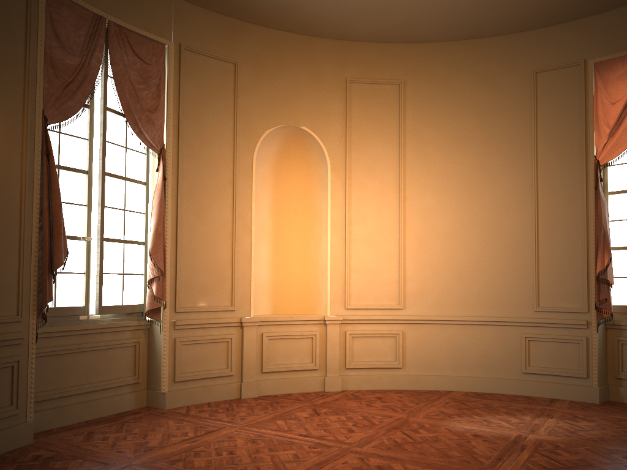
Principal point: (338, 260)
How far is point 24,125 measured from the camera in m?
4.26

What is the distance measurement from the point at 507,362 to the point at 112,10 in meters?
5.55

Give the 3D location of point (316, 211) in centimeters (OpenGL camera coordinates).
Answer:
(-28, 61, -675)

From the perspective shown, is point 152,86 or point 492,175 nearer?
point 152,86

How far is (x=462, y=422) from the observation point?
5.00m

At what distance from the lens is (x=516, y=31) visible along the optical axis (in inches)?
253

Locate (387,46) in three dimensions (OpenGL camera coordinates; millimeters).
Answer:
(612, 2646, -6735)

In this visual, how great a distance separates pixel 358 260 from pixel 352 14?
2.79 metres

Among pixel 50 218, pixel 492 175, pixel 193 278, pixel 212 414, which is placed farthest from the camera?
pixel 492 175

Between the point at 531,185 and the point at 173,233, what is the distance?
4.05 m

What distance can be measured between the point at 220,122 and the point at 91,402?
10.4 feet

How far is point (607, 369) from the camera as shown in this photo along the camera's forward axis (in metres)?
6.03

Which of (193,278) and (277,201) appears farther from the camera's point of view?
(277,201)

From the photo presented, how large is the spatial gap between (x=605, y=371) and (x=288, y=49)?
516 centimetres

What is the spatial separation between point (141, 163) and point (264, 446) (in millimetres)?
3153

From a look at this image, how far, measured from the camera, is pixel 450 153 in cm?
662

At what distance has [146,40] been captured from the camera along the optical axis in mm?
5434

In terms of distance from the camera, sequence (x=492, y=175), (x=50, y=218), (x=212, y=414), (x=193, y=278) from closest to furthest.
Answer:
(x=50, y=218) → (x=212, y=414) → (x=193, y=278) → (x=492, y=175)

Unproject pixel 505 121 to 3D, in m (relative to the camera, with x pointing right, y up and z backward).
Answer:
(1.98, 1.65, -6.46)

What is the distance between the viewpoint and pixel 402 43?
674cm

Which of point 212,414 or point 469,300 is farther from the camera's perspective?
point 469,300

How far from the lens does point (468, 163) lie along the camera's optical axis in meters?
6.57

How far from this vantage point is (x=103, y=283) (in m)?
5.09
